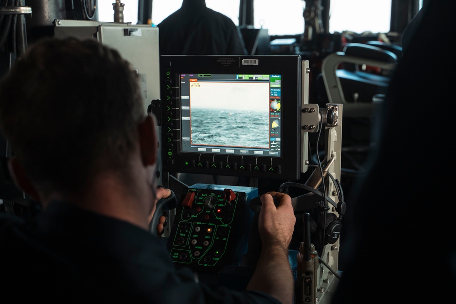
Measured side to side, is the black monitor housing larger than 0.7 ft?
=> Yes.
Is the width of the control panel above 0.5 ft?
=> Yes.
